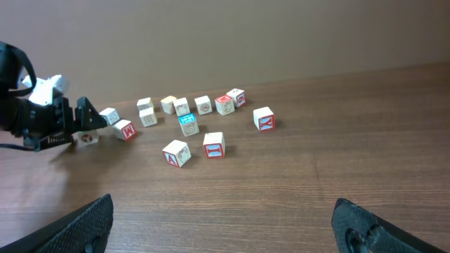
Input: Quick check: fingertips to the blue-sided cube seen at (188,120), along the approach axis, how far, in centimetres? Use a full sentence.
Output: Along where the gripper points, the separation between its tips and the blue-sided cube seen at (188,120) is 33 cm.
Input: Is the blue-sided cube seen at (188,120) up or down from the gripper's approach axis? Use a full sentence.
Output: To aim directly at the blue-sided cube seen at (188,120), the end effector must shift, in its own frame, down.
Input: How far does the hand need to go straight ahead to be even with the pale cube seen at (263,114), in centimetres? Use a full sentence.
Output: Ignoring sideways offset, the pale cube seen at (263,114) is ahead of the fingertips along the tool axis by 30 cm.
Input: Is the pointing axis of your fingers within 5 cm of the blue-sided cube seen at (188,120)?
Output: no
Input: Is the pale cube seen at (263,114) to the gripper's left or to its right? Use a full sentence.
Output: Compared with the jaws, the pale cube seen at (263,114) is off to the right.
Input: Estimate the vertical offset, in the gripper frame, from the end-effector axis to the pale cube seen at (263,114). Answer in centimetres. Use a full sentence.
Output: In gripper coordinates, the vertical correction needed to align with the pale cube seen at (263,114) is 8 cm down.
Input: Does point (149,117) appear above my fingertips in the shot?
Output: Yes.
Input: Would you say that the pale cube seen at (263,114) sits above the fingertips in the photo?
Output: Yes.
